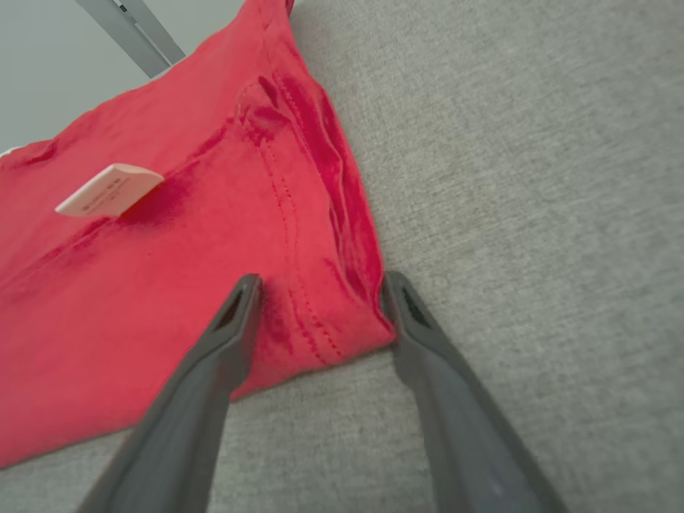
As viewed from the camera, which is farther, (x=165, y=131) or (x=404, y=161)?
(x=165, y=131)

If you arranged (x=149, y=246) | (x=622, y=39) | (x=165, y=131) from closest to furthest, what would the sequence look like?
(x=622, y=39) < (x=149, y=246) < (x=165, y=131)

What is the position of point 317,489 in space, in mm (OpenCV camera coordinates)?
(-6, 56, 83)

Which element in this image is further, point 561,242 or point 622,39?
point 622,39

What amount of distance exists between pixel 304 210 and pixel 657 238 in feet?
0.290

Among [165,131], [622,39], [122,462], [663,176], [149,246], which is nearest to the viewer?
[122,462]

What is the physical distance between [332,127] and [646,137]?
9.1 centimetres

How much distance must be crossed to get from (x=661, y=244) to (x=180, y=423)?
109 millimetres

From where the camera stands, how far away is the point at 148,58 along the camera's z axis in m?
0.537

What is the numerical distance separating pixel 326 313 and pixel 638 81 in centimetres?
10.9

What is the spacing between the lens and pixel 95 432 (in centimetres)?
11.2

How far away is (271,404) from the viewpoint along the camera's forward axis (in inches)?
3.77

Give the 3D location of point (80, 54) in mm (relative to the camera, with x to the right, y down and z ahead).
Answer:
(-415, -323, 510)

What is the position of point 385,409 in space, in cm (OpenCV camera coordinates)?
(1.1, 3.7, 8.6)

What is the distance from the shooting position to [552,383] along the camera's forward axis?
0.078m

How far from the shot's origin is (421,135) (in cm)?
12.1

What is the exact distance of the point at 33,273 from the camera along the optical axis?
0.166 m

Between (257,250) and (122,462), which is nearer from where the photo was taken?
(122,462)

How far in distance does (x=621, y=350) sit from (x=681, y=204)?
38 millimetres

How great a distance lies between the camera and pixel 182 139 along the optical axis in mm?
167

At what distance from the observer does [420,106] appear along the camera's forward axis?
12.7 centimetres

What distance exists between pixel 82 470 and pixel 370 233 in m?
0.126

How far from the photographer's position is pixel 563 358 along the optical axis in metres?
0.079
